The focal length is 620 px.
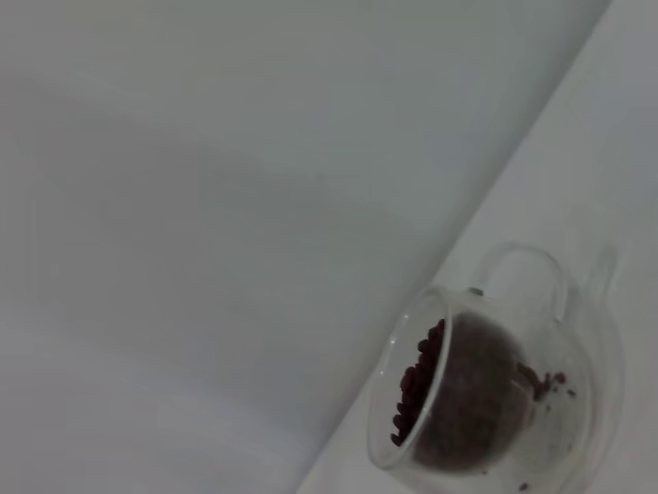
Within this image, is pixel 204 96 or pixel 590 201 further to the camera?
pixel 204 96

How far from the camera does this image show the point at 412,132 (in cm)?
49.0

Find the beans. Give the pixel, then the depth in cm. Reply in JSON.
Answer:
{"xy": [416, 391], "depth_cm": 29.4}

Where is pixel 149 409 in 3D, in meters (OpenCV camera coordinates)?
(-0.194, 0.167, 0.652)

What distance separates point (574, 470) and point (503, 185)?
25.2cm

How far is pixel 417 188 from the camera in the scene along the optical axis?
0.51 metres

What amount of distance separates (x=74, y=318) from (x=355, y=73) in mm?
353

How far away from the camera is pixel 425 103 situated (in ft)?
1.57

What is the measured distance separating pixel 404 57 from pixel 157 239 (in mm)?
261

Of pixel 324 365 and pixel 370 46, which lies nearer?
pixel 370 46

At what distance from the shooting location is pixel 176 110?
19.38 inches

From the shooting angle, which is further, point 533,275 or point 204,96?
point 204,96

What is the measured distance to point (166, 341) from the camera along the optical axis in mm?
605

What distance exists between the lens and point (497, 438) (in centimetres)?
25.7

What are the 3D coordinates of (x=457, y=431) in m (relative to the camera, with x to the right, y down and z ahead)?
(0.048, 0.073, 0.248)

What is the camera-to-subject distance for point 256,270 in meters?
0.56

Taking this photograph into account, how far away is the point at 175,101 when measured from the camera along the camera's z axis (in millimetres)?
489

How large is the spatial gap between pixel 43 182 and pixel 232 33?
0.21m
